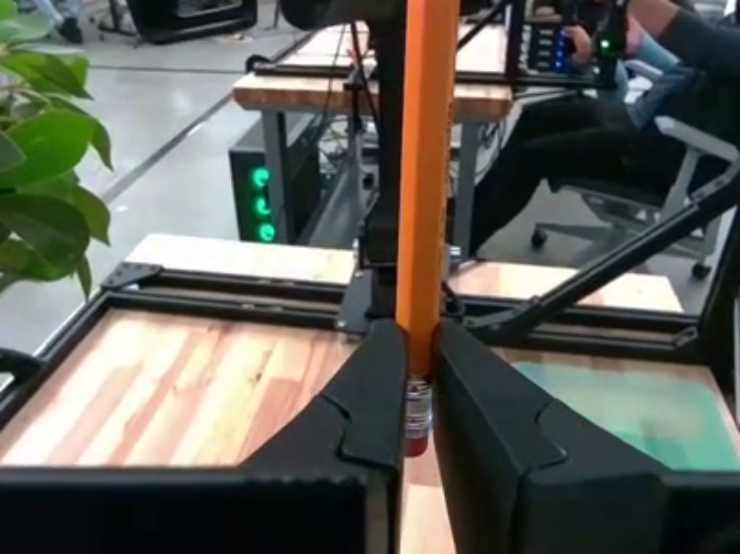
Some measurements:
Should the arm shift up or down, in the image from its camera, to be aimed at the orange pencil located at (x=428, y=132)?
up
